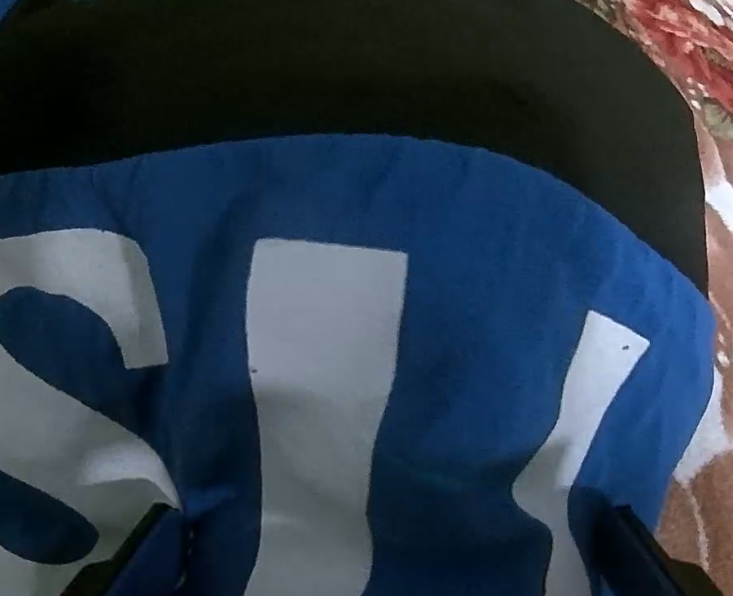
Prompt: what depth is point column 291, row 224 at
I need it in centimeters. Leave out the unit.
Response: 9.8

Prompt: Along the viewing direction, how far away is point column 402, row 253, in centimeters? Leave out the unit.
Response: 9.6

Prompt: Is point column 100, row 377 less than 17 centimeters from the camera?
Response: Yes

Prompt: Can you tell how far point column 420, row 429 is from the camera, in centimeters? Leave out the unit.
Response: 9.6

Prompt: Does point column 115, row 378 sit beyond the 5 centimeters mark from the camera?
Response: Yes

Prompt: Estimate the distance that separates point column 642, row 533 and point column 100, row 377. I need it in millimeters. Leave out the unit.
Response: 125

